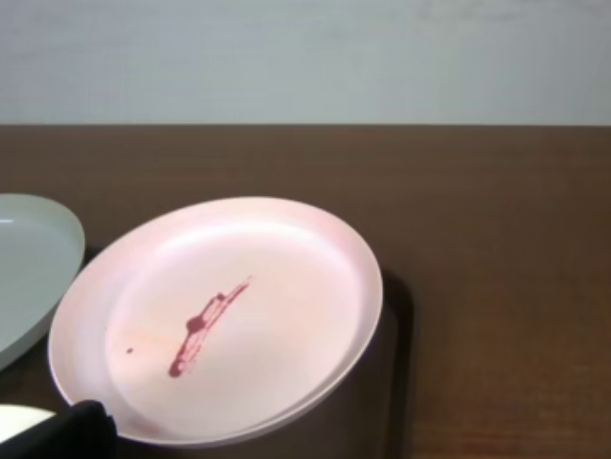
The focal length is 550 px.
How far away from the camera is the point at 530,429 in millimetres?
264

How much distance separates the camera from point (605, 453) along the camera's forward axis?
24.7 cm

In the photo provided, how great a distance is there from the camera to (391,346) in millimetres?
319

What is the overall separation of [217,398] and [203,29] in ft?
1.39

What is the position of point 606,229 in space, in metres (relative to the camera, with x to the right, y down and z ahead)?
(0.235, 0.000, 0.403)

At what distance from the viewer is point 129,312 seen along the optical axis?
34.9cm

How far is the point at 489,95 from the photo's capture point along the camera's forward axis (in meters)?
0.57

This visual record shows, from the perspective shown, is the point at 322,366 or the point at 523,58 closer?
the point at 322,366

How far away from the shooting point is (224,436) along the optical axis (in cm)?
25.8

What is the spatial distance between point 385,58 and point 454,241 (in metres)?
0.25

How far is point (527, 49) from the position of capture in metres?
0.54

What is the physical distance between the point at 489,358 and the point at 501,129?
13.46 inches

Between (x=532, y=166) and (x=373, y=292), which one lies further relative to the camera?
(x=532, y=166)

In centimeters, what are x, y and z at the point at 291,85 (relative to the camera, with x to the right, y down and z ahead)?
(-1.3, -15.7, 60.5)

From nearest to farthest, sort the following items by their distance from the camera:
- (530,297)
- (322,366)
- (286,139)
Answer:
(322,366), (530,297), (286,139)

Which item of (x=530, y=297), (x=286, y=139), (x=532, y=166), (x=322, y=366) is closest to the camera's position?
(x=322, y=366)

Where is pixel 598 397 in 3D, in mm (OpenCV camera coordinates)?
(156, 89, 274)

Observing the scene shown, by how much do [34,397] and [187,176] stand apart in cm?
26.1

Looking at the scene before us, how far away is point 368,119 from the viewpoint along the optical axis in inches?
23.98

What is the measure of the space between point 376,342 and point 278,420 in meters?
0.09

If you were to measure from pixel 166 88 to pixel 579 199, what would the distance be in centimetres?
44.9

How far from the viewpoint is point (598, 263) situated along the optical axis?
0.37 meters

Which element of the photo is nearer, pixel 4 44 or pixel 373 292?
pixel 373 292
